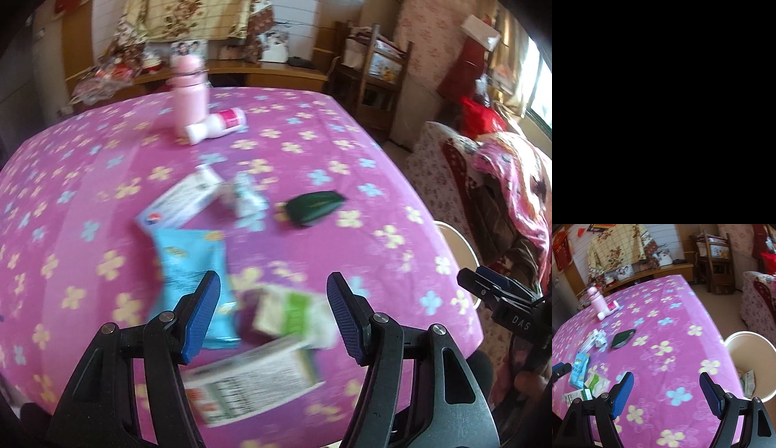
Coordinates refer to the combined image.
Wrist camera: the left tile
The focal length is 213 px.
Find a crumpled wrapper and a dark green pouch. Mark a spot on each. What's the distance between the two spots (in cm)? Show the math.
Crumpled wrapper: at (246, 200), depth ≈ 25.0 cm
Dark green pouch: at (316, 207), depth ≈ 26.4 cm
Difference across the image ≈ 8.5 cm
Depth difference = 26.4 - 25.0 = 1.4 cm
Straight-line distance = sqrt(difference across the image^2 + depth difference^2) = sqrt(8.5^2 + 1.4^2) = 8.6 cm
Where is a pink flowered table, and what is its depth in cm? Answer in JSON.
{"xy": [345, 145], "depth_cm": 43.7}
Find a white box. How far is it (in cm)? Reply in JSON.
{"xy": [182, 203], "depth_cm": 25.0}
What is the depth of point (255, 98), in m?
0.555
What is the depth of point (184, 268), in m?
0.195
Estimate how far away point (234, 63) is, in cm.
116.1
